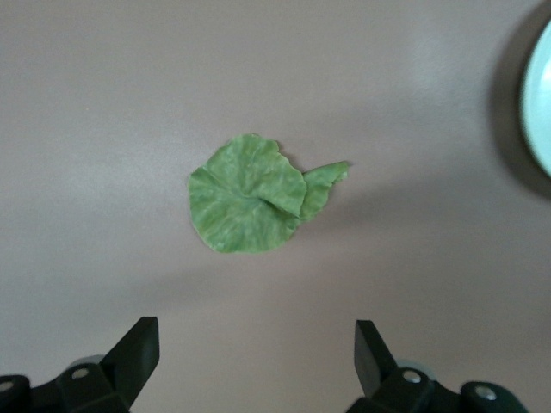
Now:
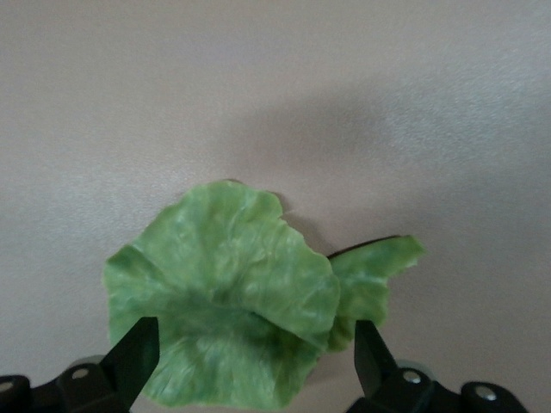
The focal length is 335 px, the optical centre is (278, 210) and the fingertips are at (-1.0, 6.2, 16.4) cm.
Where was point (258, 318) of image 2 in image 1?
[266, 203]
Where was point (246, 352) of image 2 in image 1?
[260, 221]
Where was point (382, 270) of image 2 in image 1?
[328, 178]
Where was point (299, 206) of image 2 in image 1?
[287, 147]
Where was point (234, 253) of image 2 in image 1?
[254, 170]
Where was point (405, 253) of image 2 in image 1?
[340, 169]
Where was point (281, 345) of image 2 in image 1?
[278, 217]
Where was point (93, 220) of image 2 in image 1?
[182, 154]
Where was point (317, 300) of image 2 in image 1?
[294, 192]
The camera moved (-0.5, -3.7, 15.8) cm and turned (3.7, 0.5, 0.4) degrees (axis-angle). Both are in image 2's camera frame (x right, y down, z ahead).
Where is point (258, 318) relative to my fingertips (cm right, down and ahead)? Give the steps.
In image 1: (266, 203)
Lens distortion: small
Without the rotation = (266, 203) rotated by (-3.7, -0.5, -0.4) degrees = (263, 225)
Parallax in y = 225 - 318 = -93 px
Pixels from centre = 225 - 210 = 15 px
Depth = (focal length * move down - pixels from centre * move ahead) / parallax = (335 * (-3.7) - 15 * 15.8) / (-93) = (-1239.5 - 237) / (-93) = -1476.5 / (-93) = 15.9 cm
Right of the camera = (x - centre x) * depth / focal length = (258 - 278) * 15.9 / 335 = -0.9 cm
Down from the camera = (y - centre y) * depth / focal length = (318 - 210) * 15.9 / 335 = 5.1 cm
From the fingertips = (right, down, depth) - fingertips = (-0.9, 5.1, 15.9) - (-1.0, 6.2, 16.4) = (0.1, -1.1, -0.5) cm
Between the fingers? maybe
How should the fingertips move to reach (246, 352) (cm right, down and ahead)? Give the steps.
In image 1: (260, 221)
Lens distortion: small
Without the rotation = (260, 221) rotated by (-3.7, -0.5, -0.4) degrees = (257, 243)
Parallax in y = 243 - 352 = -109 px
Pixels from centre = 243 - 210 = 33 px
Depth = (focal length * move down - pixels from centre * move ahead) / parallax = (335 * (-3.7) - 33 * 15.8) / (-109) = (-1239.5 - 521.4) / (-109) = -1760.9 / (-109) = 16.2 cm
Right of the camera = (x - centre x) * depth / focal length = (246 - 278) * 16.2 / 335 = -1.5 cm
Down from the camera = (y - centre y) * depth / focal length = (352 - 210) * 16.2 / 335 = 6.9 cm
From the fingertips = (right, down, depth) - fingertips = (-1.5, 6.9, 16.2) - (-1.0, 6.2, 16.4) = (-0.5, 0.7, -0.2) cm
Between the fingers? yes
